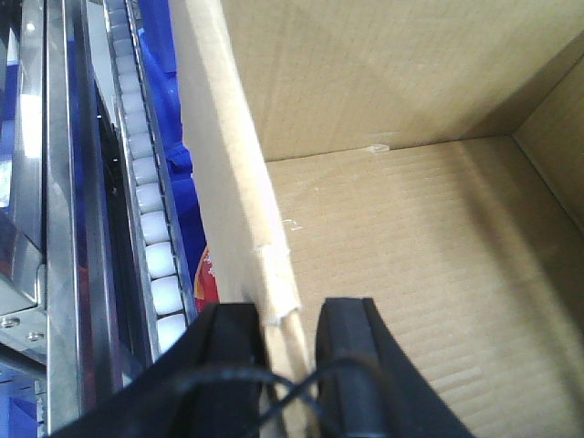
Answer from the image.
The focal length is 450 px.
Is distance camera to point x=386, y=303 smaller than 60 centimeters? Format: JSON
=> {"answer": true}
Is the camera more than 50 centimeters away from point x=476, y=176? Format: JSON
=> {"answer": false}
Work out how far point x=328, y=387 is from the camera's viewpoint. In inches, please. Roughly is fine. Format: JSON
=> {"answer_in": 3}
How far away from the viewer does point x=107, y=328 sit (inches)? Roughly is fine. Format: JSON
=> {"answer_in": 15}
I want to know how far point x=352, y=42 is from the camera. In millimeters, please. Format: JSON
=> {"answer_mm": 267}
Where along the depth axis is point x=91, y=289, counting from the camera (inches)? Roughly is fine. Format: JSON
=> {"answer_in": 16}
